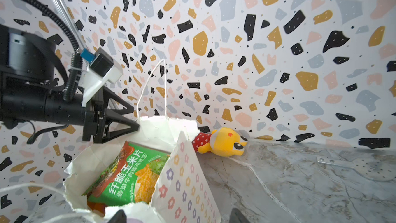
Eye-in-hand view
- the yellow plush toy at (x=222, y=141) fingertip range (meters): 0.41
- the green packet at (x=126, y=180) horizontal side vs hand: left
- the green packet at (x=126, y=180) depth along approach from the gripper tips (meters): 0.12
